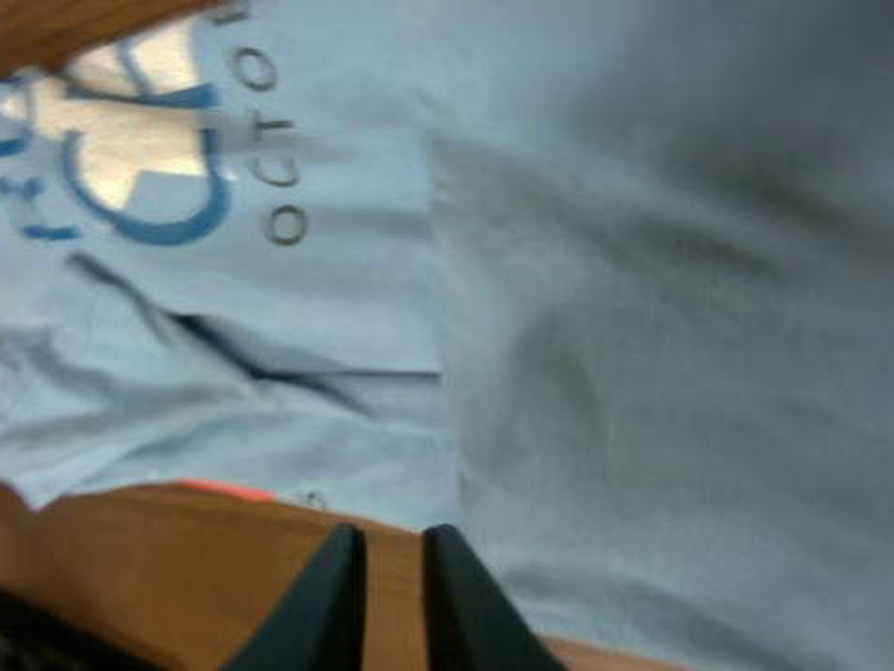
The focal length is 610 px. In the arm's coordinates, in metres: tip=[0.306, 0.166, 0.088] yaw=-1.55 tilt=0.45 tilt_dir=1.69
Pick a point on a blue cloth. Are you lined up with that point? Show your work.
Blue cloth: at (643, 194)
Going straight down, the gripper lands at: (537, 321)
Offset right in the image ~ 0.021 m
Offset up in the image ~ 0.036 m
Image right, in the arm's axes = (cos(yaw), sin(yaw)) = (cos(-1.55), sin(-1.55)) = (0.021, -1.000)
Image up, in the arm's axes = (-sin(yaw), cos(yaw)) = (1.000, 0.021)
Move = offset right * image right + offset up * image up = 0.021 * (0.021, -1.000) + 0.036 * (1.000, 0.021) = (0.036, -0.020) m
Goal = tip + move = (0.306, 0.166) + (0.036, -0.020) = (0.342, 0.146) m
Distance to move = sqrt(0.036**2 + (-0.020)**2) = 0.041 m
Lined up (within 0.02 m)? 0.041 >= 0.02, so no
